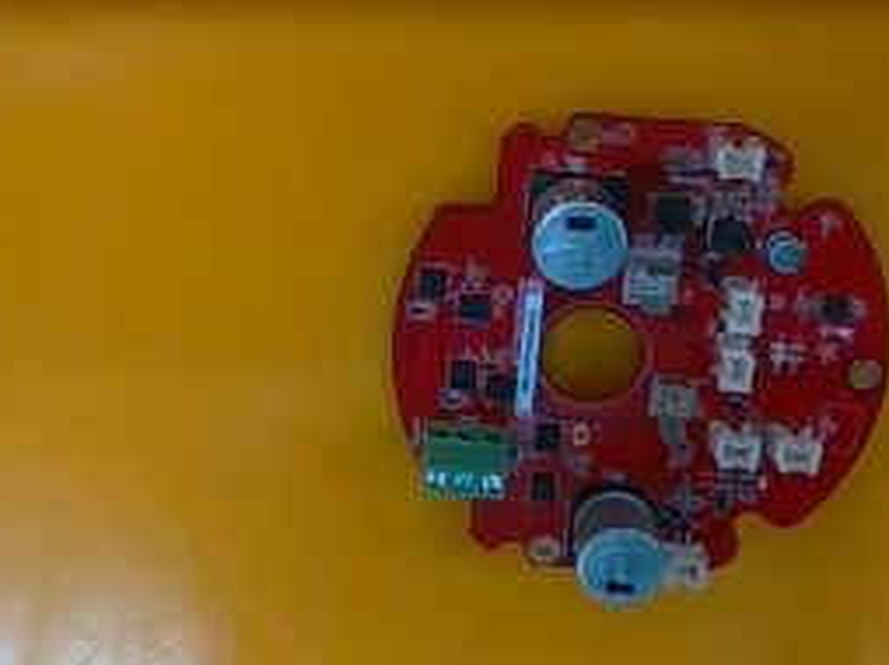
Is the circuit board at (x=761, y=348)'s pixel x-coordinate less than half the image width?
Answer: no
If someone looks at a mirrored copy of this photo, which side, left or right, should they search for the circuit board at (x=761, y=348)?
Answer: left
